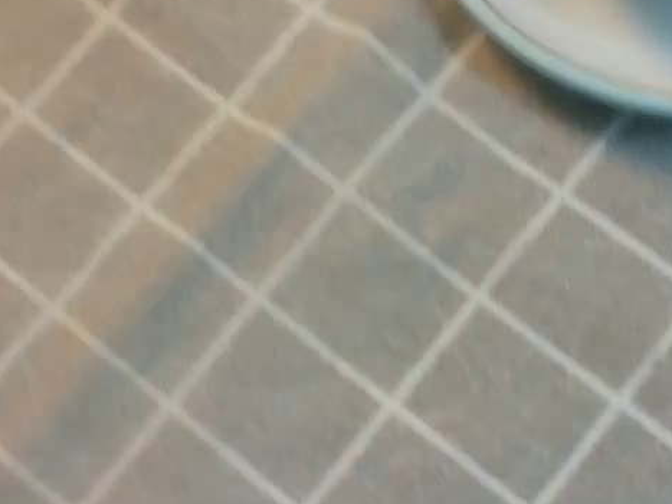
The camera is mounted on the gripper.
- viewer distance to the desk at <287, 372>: 14.3in.
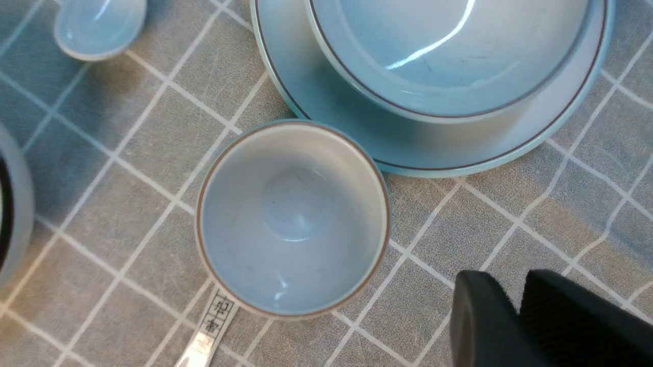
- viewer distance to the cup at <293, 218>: 9.0in.
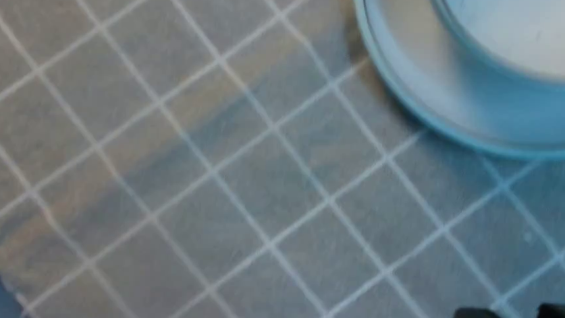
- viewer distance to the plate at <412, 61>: 12.0in.
